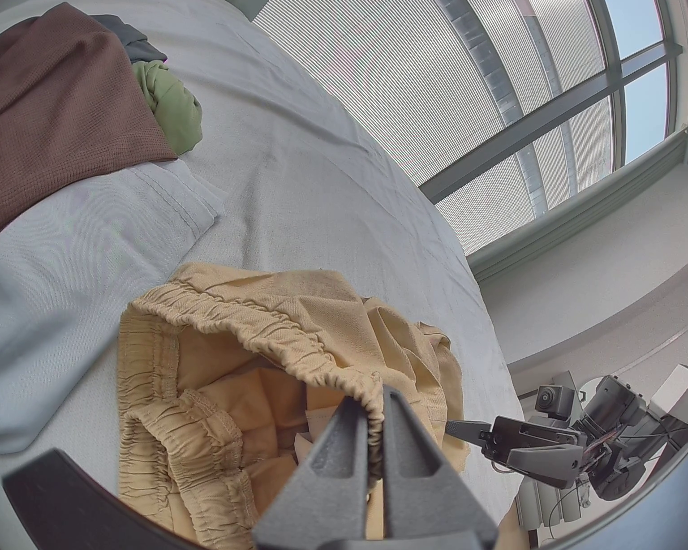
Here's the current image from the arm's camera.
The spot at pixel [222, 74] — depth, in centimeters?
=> The depth is 30.9 centimeters.
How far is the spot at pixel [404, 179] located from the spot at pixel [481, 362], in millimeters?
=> Close to 858 millimeters.
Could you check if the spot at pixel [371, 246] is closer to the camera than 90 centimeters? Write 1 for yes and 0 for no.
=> 1
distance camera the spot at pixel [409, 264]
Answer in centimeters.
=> That's 52.0 centimeters.
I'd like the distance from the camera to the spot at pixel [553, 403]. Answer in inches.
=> It's about 6.1 inches away.
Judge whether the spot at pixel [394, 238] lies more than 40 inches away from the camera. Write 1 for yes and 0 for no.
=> 0
